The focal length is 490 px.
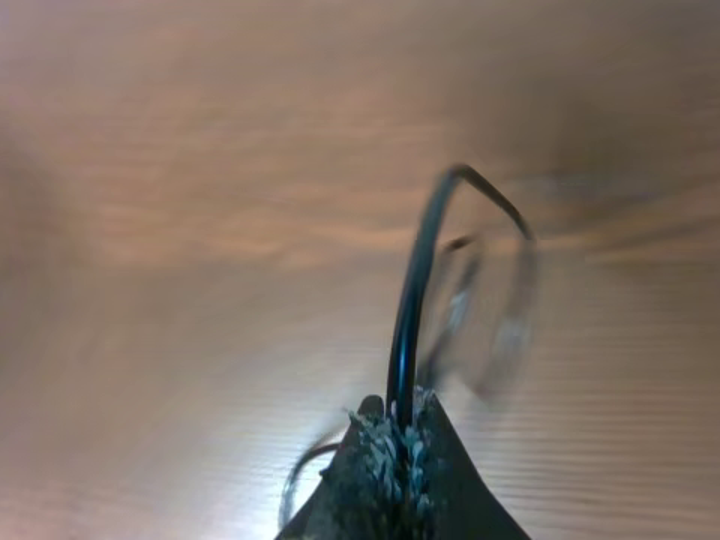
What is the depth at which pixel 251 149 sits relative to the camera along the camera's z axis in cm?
31.5

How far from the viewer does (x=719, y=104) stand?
0.833ft

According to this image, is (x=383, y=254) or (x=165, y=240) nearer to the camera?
(x=383, y=254)

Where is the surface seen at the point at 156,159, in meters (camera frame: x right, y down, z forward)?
(-0.134, -0.073, 0.330)

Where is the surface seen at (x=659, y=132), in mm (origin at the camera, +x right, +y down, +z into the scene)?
(167, -77, 260)

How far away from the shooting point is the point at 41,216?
347 mm

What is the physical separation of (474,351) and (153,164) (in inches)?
9.45

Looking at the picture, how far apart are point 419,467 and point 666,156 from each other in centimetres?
26.6

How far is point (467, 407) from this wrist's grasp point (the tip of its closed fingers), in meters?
0.188

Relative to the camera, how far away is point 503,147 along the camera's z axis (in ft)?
0.915

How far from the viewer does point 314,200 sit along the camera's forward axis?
302mm

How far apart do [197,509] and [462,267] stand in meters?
0.216

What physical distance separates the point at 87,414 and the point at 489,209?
0.285 meters

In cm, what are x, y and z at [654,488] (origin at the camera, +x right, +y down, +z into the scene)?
(15.4, 11.4, 24.4)

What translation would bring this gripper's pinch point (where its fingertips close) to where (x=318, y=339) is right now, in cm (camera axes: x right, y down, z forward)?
(-2.9, 0.7, 19.8)

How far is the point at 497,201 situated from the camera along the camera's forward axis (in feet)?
0.908

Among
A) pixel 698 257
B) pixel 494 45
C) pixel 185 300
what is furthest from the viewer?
pixel 185 300

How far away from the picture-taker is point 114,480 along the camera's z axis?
0.314 m

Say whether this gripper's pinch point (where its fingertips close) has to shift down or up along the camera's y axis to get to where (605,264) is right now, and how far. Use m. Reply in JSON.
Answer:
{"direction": "up", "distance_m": 0.037}

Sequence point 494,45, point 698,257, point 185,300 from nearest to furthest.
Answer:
point 698,257, point 494,45, point 185,300

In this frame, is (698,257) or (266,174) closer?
(698,257)

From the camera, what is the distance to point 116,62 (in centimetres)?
34.6

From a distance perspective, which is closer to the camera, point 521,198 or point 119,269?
point 521,198

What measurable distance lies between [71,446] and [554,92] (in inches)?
14.66

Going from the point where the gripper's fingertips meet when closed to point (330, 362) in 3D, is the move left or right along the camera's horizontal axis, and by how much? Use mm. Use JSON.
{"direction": "left", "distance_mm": 22}

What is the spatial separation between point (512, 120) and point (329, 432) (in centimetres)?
21.1

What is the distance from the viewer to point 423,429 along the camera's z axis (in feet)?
0.259
